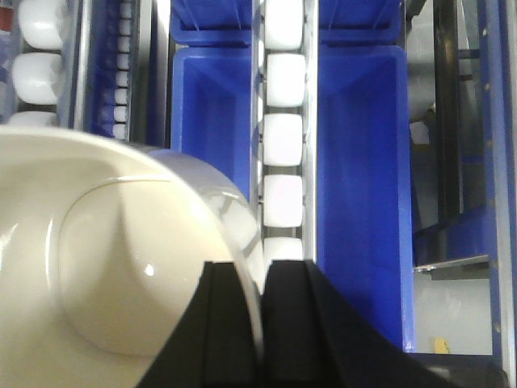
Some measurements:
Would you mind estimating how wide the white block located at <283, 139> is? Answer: I'd put it at 23 mm.
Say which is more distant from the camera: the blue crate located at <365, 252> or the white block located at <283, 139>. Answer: The blue crate, I'd say.
